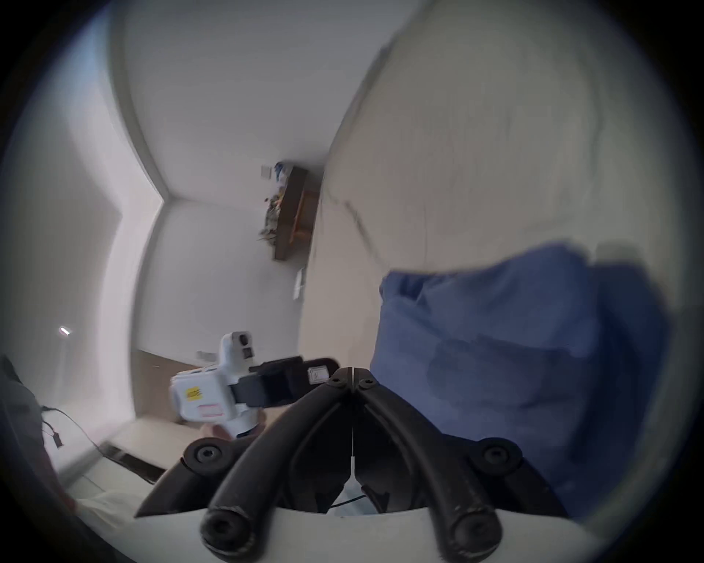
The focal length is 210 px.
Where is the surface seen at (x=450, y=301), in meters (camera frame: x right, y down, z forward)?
(0.096, 0.020, 0.189)

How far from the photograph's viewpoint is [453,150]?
0.208 metres

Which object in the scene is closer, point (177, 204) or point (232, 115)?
point (232, 115)

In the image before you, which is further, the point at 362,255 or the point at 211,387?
the point at 362,255

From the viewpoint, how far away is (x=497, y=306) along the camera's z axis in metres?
0.141

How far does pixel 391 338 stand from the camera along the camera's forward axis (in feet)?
0.899

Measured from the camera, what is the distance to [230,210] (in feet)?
7.509

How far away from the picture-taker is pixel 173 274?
1933 millimetres

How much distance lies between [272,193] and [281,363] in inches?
91.10

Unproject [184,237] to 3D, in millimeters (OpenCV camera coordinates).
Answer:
(-2100, -555, 2033)

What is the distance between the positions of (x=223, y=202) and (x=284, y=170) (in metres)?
1.228

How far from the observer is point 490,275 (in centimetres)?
15.0

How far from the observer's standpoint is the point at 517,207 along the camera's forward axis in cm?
12.7

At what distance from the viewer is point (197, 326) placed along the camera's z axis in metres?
1.977

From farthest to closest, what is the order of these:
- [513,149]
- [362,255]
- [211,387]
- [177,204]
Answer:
[177,204]
[362,255]
[211,387]
[513,149]

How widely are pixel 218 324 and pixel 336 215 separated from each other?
2096mm

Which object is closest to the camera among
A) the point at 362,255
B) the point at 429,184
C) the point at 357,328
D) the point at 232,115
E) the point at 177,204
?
the point at 429,184

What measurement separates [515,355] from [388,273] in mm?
221

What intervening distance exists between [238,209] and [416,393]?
9.244 feet

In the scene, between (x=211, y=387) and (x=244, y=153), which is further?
(x=244, y=153)

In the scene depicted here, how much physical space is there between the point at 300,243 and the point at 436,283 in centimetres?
243.3

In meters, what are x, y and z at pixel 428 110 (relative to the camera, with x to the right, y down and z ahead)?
(0.133, -0.298, 0.267)

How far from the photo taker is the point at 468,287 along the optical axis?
0.170 metres
